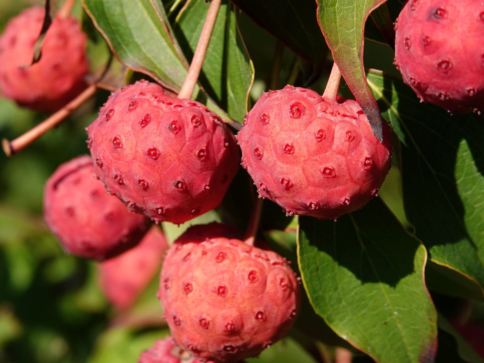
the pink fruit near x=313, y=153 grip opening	2.0 cm
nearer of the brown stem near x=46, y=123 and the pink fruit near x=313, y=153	the pink fruit
